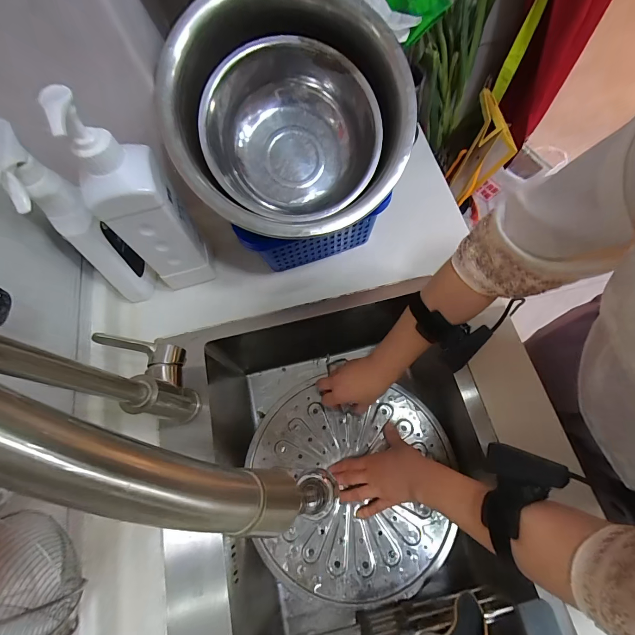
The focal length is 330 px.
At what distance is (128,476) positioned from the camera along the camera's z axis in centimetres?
10.6

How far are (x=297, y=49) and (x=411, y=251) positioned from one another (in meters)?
0.326

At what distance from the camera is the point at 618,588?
0.216m

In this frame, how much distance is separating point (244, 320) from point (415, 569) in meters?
0.442

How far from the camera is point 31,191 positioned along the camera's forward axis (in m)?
0.362

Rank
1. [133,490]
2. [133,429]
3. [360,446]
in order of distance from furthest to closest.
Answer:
[360,446]
[133,429]
[133,490]

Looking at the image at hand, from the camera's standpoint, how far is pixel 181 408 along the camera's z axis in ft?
1.465

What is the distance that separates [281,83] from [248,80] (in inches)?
1.70

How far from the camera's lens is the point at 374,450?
527 millimetres

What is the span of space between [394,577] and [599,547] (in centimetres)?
30.5

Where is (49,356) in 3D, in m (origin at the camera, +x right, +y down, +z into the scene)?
(-0.200, 0.029, 0.252)

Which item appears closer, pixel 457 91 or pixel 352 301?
pixel 352 301

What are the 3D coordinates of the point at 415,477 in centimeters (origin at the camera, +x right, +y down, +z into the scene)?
(12.6, 20.4, 40.9)

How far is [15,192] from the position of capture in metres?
0.335

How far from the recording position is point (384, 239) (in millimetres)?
576

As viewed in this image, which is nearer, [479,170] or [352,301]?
[352,301]

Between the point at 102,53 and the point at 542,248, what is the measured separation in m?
0.464

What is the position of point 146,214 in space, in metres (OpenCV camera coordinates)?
(-0.200, -0.121, 0.394)

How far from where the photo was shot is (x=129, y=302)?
531 millimetres

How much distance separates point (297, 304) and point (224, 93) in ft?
0.970

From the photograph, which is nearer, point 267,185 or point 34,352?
point 34,352

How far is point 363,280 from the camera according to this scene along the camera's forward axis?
535 millimetres

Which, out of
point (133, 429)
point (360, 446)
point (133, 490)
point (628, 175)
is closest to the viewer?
point (133, 490)
